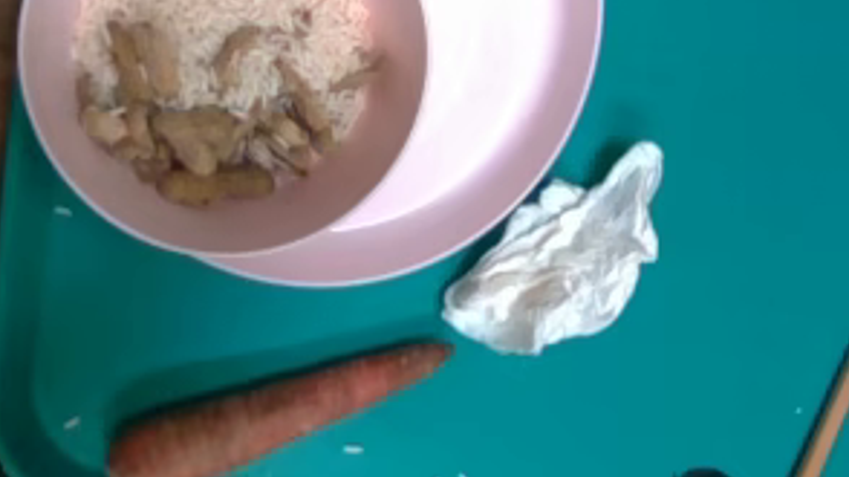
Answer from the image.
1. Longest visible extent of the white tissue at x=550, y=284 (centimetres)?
It measures roughly 9.0cm.
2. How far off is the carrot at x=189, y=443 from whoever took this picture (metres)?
That's 0.321m.
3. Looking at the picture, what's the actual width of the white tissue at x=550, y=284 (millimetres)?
Around 49mm, I'd say.
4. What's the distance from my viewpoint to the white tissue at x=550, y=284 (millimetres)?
Around 331mm.
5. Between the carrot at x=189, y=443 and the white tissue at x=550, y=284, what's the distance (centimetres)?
My estimate is 13.7cm.
